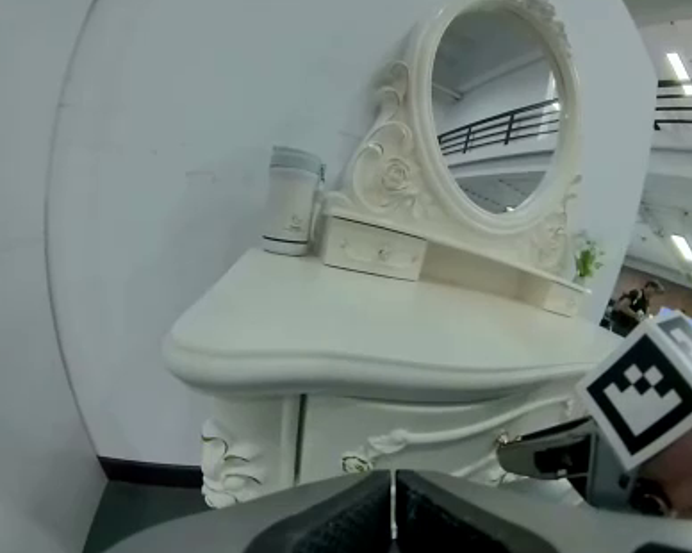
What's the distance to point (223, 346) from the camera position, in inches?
5.5 in
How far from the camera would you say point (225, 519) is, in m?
0.055 m
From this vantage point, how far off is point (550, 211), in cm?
63.3 cm
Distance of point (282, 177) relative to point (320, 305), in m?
0.300 m
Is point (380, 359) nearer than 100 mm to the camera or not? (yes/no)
no
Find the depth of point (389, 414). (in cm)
17.8 cm
